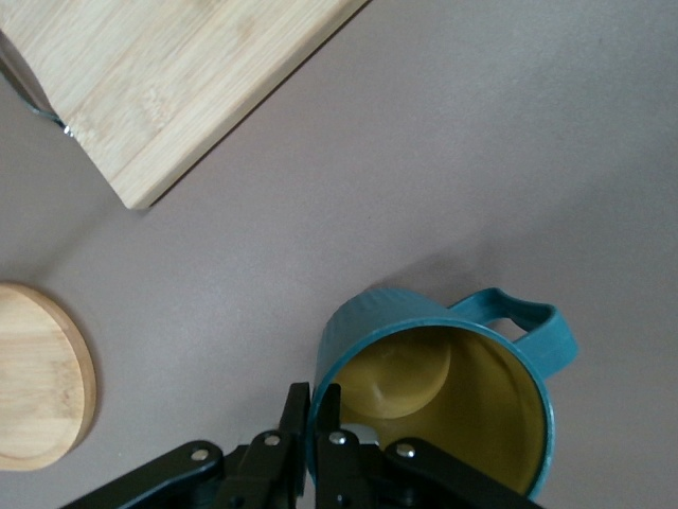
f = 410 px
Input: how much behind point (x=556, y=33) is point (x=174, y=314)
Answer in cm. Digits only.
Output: 6.0
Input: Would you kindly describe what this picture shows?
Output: A black gripper is at the rim of a blue mug with a yellow inside, on a grey surface with a round wooden piece and a wooden board nearby.
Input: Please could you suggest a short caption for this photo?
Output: Gripper reaching a blue mug
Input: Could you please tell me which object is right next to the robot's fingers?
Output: A blue mug
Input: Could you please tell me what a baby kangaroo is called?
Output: A joey
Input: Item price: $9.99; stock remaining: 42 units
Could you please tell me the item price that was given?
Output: The item price is $9.99.
